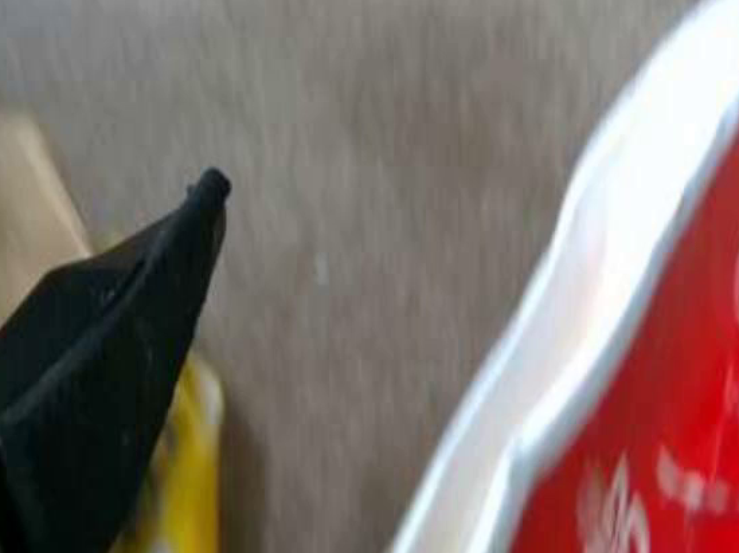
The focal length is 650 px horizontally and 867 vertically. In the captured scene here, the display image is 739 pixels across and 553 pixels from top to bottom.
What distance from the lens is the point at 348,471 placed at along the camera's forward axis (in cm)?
18.9

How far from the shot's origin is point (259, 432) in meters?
0.198

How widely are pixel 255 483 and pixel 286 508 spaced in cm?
1.1

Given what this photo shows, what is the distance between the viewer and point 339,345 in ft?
0.674

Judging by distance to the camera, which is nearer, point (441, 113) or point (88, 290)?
point (88, 290)

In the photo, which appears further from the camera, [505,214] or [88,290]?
[505,214]

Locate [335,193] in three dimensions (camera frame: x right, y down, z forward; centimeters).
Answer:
(-1.1, -2.1, 22.7)

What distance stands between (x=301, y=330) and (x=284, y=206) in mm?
37

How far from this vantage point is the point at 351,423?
195 mm

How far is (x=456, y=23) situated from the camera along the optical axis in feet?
0.800

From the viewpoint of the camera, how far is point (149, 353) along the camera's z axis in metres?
0.098

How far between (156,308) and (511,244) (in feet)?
0.449

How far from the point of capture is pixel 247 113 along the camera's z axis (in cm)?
24.0

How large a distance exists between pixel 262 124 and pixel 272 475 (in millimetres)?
96

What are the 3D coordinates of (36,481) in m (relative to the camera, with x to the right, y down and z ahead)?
(-0.035, 0.016, 0.076)

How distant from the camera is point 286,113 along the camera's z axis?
0.239 meters
